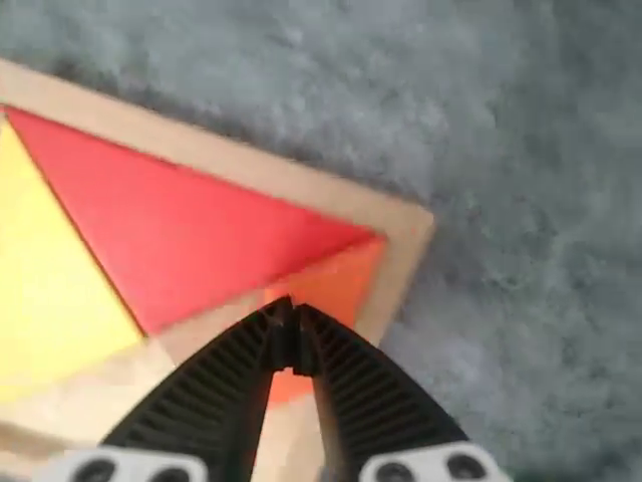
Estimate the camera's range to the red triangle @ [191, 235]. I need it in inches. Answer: 4.8 in
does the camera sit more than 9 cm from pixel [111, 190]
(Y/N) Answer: Y
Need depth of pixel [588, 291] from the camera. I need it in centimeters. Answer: 13.7 cm
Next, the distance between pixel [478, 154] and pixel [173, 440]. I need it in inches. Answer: 4.0 in
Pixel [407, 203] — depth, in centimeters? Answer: 12.3 cm
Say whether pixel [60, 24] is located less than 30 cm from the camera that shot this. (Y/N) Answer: Y
